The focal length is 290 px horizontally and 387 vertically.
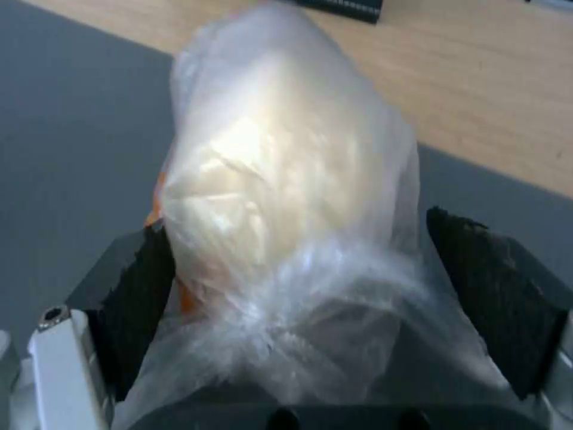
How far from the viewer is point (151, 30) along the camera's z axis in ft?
0.696

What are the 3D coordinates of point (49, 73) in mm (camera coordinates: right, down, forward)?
(-146, -64, 176)

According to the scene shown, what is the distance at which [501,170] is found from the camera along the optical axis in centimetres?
16.5

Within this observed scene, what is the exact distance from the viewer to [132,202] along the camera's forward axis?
0.134 metres

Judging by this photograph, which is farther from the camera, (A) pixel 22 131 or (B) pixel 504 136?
(B) pixel 504 136

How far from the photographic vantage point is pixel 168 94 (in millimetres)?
175

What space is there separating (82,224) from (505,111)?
0.255 meters

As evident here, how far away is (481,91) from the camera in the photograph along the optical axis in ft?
0.682

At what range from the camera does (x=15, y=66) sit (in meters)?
0.176

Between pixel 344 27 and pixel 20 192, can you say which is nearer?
pixel 20 192

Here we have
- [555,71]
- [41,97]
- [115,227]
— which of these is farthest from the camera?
[555,71]

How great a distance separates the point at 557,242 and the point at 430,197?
0.061 meters

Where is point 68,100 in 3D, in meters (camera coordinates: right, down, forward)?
(-0.126, -0.049, 0.166)

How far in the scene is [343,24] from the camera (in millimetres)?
243

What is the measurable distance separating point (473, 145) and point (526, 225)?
48mm

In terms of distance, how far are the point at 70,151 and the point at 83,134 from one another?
0.036 ft

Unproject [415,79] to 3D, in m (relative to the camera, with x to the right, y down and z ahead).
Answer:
(0.091, -0.073, 0.208)

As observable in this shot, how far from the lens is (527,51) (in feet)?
0.815

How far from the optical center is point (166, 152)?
151mm

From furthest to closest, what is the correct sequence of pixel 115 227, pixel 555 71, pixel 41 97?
pixel 555 71, pixel 41 97, pixel 115 227

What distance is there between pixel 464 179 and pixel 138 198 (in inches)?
6.59

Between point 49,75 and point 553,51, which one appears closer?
point 49,75

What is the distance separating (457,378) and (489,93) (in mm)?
173
